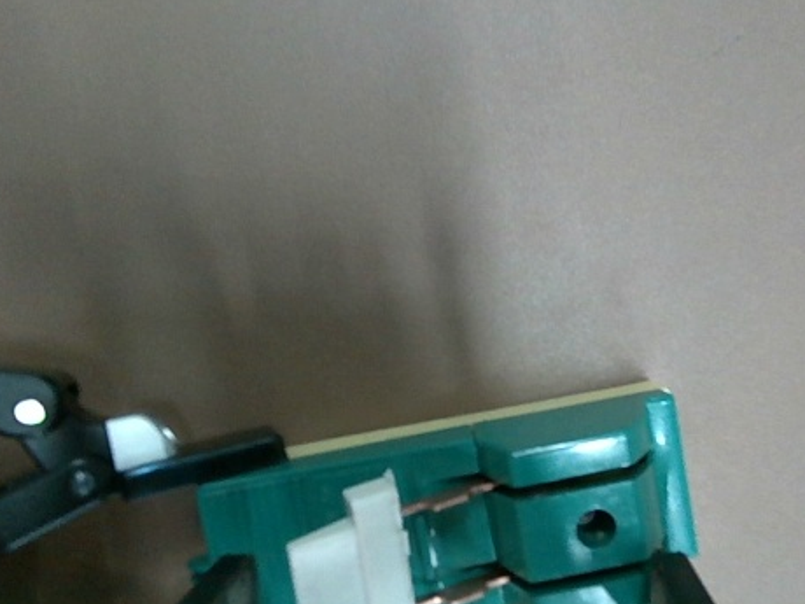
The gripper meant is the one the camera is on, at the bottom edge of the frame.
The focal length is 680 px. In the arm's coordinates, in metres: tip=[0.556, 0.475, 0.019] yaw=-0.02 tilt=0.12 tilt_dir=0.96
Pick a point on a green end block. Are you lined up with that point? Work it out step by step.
Green end block: pixel (590, 496)
Going straight down, the gripper lands at: (451, 578)
Gap right in the image ~ 0.031 m
Gap up in the image ~ 0.023 m
Image right, in the arm's axes = (cos(yaw), sin(yaw)) = (cos(-0.02), sin(-0.02)) = (1.000, -0.020)
Image up, in the arm's axes = (-sin(yaw), cos(yaw)) = (0.020, 1.000)
Move = gap right * image right + gap up * image up = 0.031 * (1.000, -0.020) + 0.023 * (0.020, 1.000) = (0.031, 0.022) m
Target = tip + move = (0.556, 0.475) + (0.031, 0.022) = (0.587, 0.497) m
Distance to move = sqrt(0.031**2 + 0.022**2) = 0.038 m
Lined up (within 0.02 m)? 0.038 >= 0.02, so no
